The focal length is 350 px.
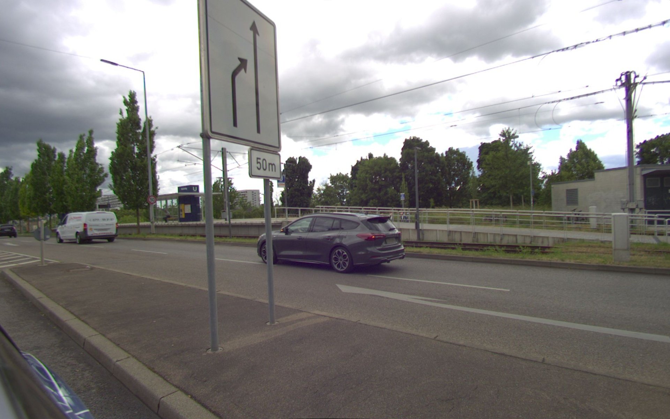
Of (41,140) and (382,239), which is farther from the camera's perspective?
(41,140)

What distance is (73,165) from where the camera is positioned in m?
32.5

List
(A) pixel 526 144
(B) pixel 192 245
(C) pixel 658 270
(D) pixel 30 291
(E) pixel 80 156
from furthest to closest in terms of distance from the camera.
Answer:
1. (E) pixel 80 156
2. (A) pixel 526 144
3. (B) pixel 192 245
4. (C) pixel 658 270
5. (D) pixel 30 291

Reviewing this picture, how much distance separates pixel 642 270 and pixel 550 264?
5.68 ft

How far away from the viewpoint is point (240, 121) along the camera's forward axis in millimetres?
3738

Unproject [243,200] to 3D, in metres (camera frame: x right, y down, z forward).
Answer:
(-12.56, -1.10, 50.73)

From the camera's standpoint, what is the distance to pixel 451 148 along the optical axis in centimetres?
4774

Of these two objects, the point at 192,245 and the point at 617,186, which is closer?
the point at 192,245

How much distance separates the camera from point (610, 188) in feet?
81.4

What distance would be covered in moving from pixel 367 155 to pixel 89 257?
4167 cm

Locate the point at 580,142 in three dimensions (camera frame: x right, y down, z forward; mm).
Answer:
(29522, -7536, 41026)

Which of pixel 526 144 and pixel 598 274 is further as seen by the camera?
pixel 526 144

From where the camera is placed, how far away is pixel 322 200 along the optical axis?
4469 centimetres

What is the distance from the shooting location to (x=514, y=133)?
2993 centimetres

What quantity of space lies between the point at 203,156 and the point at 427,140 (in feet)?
149

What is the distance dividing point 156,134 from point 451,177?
114ft

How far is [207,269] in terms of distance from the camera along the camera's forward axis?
31.8 feet

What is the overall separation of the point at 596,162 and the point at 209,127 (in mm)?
48099

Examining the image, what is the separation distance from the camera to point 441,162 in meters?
43.4

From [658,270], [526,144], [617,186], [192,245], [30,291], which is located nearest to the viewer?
[30,291]

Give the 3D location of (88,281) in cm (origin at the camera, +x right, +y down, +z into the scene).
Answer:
(-501, 148, 723)

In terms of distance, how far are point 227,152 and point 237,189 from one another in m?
23.0

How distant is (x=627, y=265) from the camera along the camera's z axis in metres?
7.83
